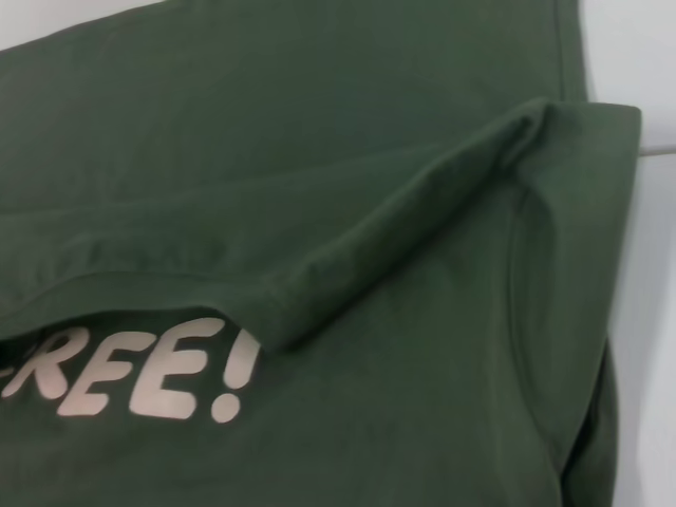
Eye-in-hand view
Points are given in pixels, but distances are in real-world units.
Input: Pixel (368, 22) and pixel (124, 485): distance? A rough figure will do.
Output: About 310 millimeters, straight-line.
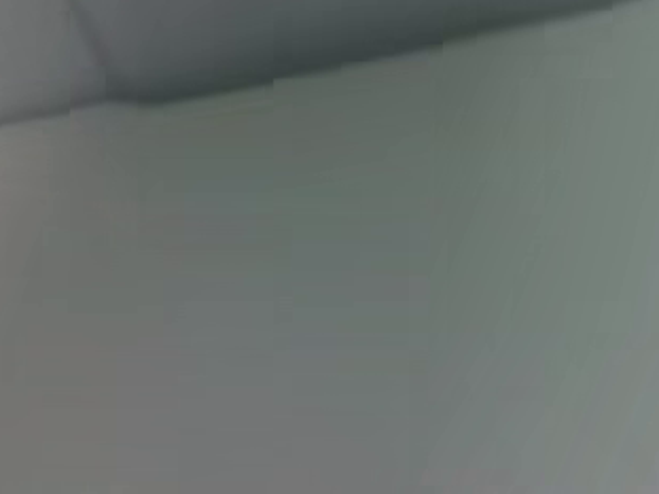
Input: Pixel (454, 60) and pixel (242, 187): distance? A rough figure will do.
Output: About 164 millimeters, straight-line.
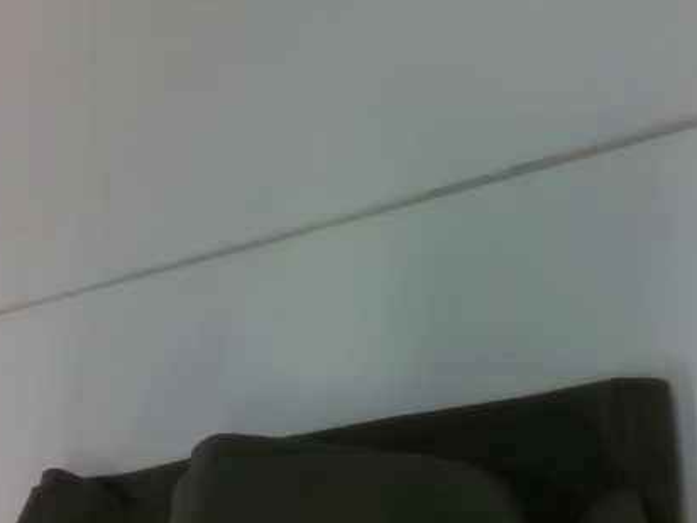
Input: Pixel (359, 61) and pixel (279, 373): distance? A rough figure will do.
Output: About 133 millimeters, straight-line.
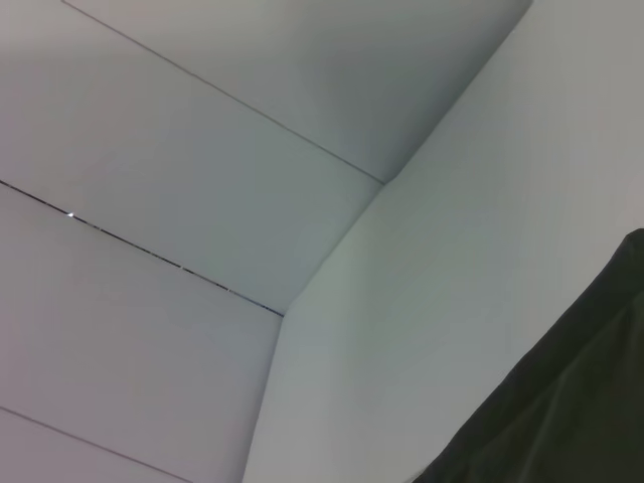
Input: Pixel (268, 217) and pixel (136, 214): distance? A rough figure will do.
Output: About 247 millimeters, straight-line.
